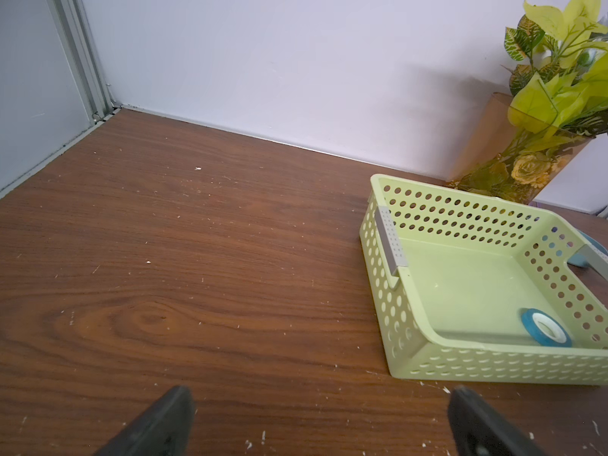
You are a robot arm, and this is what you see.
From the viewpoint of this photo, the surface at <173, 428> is 0.08 m away.
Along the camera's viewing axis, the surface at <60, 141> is 0.43 m out.
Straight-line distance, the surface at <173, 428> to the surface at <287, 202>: 0.33 m.
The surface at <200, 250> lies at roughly 0.29 m from the camera.
